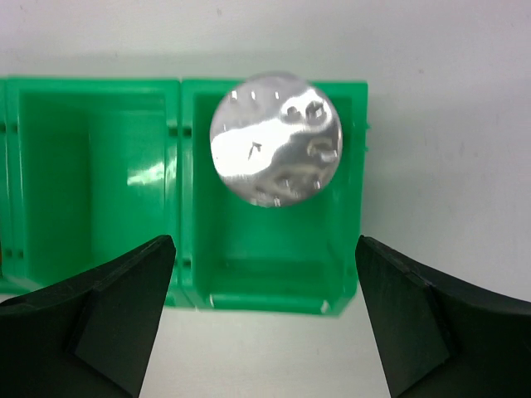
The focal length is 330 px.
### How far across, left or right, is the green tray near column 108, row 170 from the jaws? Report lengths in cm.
14.2cm left or so.

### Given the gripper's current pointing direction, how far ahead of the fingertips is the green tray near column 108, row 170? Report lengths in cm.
Close to 13.1cm.

